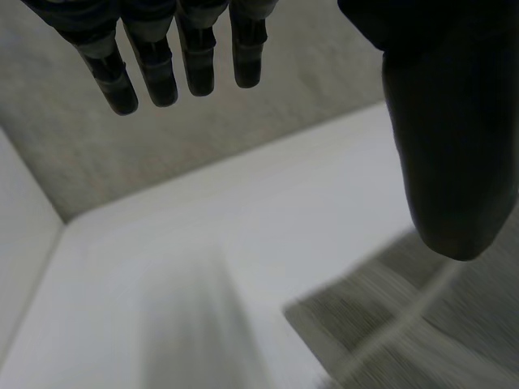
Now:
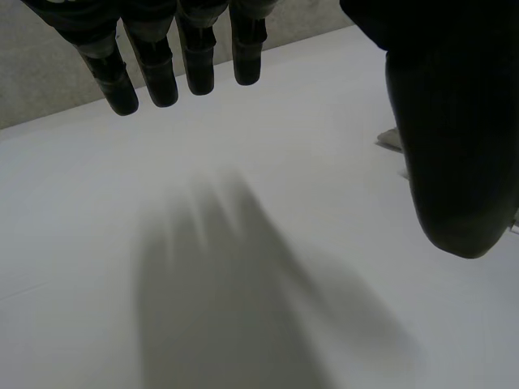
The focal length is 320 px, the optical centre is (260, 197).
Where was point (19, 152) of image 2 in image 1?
[148, 236]
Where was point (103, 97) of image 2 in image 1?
[193, 170]
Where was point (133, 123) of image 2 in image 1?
[252, 205]
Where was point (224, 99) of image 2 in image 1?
[333, 179]
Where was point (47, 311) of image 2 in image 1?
out of view
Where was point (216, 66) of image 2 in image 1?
[294, 136]
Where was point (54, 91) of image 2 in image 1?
[151, 168]
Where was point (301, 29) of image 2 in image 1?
[368, 98]
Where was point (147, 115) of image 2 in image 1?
[261, 196]
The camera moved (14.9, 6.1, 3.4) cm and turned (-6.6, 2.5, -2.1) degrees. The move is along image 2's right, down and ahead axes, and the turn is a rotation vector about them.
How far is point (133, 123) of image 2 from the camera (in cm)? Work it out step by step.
Same point in image 1: (252, 205)
Lens distortion: small
Corrected for the turn = (252, 205) rotated by (6.6, -2.5, 2.1) degrees = (238, 167)
Disparity in x = 238 - 133 = 105 px
Pixels from centre = 238 - 260 = -22 px
Depth = (focal length · move right - pixels from centre · move ahead) / disparity = (320 · 14.9 - (-22) · 3.4) / 105 = (4768 - (-74.8)) / 105 = 4842.8 / 105 = 46.1 cm
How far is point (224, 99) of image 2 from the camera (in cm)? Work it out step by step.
Same point in image 1: (333, 179)
Lens distortion: small
Corrected for the turn = (333, 179) rotated by (6.6, -2.5, 2.1) degrees = (321, 144)
Disparity in x = 321 - 224 = 97 px
Pixels from centre = 321 - 260 = 61 px
Depth = (focal length · move right - pixels from centre · move ahead) / disparity = (320 · 14.9 - 61 · 3.4) / 97 = (4768 - 207.4) / 97 = 4560.6 / 97 = 47.0 cm
